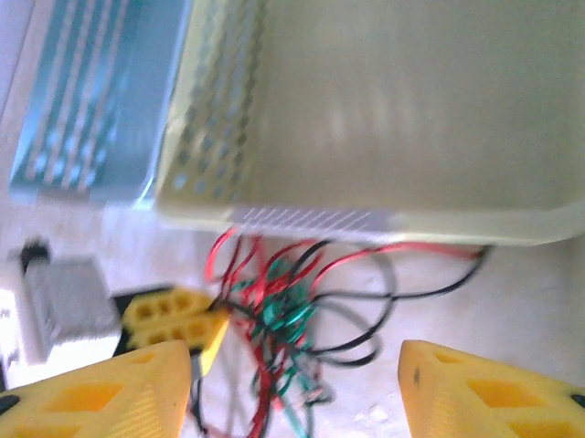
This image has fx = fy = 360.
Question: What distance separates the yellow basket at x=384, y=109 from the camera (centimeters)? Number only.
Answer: 23.3

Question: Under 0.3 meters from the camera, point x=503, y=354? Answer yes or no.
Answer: Yes.

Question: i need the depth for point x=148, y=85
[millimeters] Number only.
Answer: 376

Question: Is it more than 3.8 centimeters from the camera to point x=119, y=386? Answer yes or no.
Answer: Yes.

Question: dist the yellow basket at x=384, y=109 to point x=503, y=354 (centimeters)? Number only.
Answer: 15.7

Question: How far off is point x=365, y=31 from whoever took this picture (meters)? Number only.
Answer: 0.251

